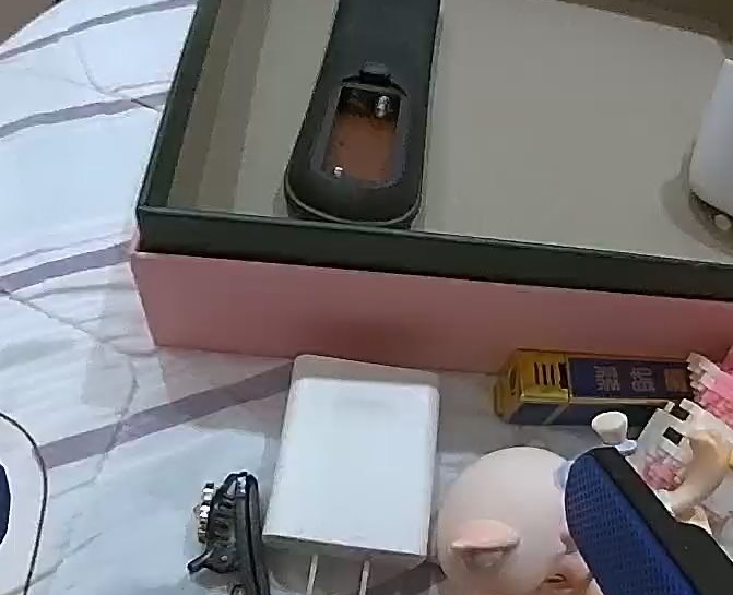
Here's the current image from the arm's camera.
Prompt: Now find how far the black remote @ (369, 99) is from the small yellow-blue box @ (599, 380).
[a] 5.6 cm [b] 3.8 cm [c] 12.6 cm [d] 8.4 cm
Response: [c] 12.6 cm

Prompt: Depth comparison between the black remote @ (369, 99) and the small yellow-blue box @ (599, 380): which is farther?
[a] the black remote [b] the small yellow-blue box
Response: [a] the black remote

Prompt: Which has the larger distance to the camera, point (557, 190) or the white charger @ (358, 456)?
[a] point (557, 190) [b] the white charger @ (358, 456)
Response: [a] point (557, 190)

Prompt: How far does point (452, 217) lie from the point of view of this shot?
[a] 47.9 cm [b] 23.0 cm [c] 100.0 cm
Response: [b] 23.0 cm

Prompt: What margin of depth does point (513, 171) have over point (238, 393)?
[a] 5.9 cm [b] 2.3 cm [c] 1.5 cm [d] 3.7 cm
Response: [a] 5.9 cm

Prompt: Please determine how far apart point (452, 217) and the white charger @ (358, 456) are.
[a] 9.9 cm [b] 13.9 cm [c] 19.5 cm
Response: [a] 9.9 cm

